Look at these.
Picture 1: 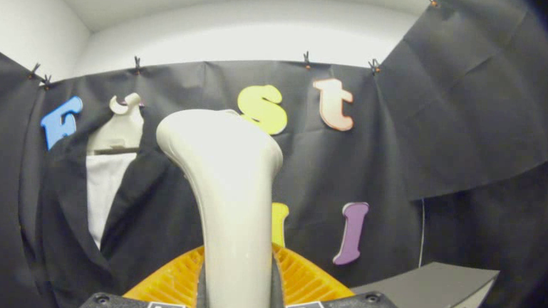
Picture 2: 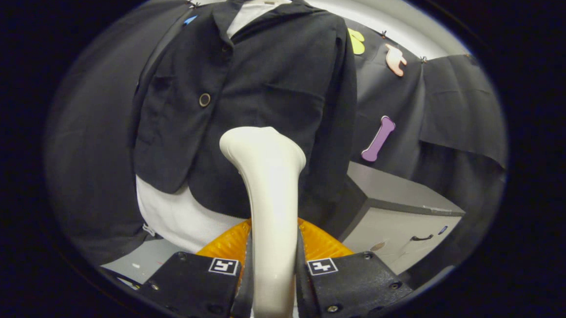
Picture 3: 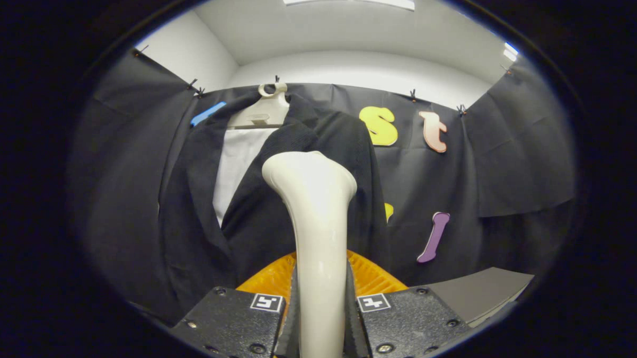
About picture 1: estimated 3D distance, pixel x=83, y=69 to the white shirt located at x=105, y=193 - 151 centimetres
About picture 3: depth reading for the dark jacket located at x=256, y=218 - 22 centimetres
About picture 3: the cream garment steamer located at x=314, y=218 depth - 11 centimetres
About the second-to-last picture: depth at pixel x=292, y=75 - 23 centimetres
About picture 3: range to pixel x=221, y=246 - 20 centimetres
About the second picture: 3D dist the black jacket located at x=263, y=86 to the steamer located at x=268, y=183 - 18 centimetres
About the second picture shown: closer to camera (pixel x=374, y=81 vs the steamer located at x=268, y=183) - the steamer located at x=268, y=183
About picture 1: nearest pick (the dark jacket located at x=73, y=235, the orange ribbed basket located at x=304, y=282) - the orange ribbed basket
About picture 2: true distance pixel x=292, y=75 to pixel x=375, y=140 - 73 centimetres
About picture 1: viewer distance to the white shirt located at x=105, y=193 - 31 centimetres
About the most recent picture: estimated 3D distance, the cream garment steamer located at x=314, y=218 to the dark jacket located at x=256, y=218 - 14 centimetres
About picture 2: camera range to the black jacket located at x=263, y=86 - 22 centimetres
